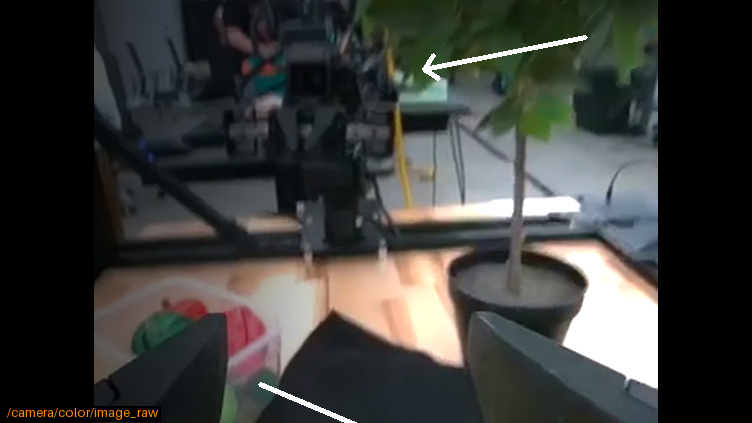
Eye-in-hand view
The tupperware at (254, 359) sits 40.8 centimeters from the camera.
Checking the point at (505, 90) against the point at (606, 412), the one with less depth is the point at (606, 412).
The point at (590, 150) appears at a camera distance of 419.2 centimeters.
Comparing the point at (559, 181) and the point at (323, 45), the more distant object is the point at (559, 181).
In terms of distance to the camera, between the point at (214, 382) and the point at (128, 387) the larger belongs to the point at (214, 382).
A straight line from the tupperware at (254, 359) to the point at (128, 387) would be 36.3 centimeters long.
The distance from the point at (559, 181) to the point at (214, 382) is 364.2 centimeters.
